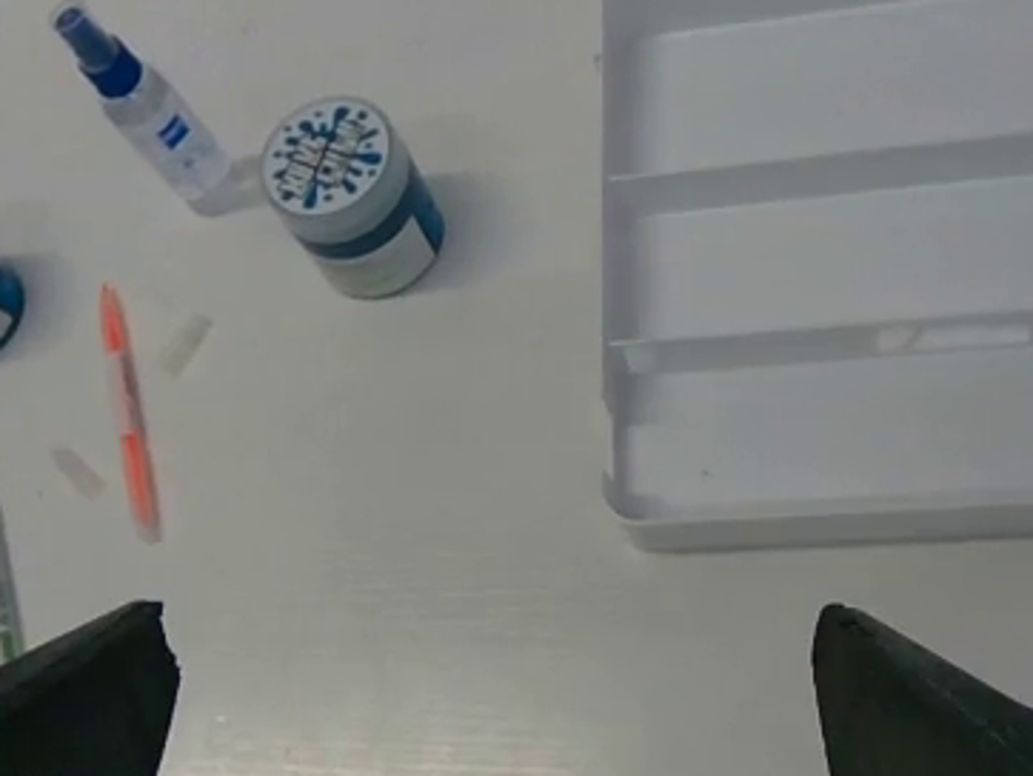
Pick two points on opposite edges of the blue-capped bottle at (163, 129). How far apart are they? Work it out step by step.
Actual span ≈ 12.7 cm
Edges: (57, 7), (231, 207)
Span in the image = √((231 - 57)² + (207 - 7)²) = 265 px
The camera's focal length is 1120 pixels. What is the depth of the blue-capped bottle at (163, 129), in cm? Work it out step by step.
Distance from the camera = focal length × actual span / span in the image = 1120 × 12.7 / 265 = 53.7 cm
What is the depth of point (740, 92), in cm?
52.3
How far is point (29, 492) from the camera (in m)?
0.545
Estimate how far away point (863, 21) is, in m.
0.520
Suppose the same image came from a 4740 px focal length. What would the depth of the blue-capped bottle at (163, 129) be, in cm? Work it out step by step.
Distance from the camera = focal length × actual span / span in the image = 4740 × 12.7 / 265 = 227.2 cm
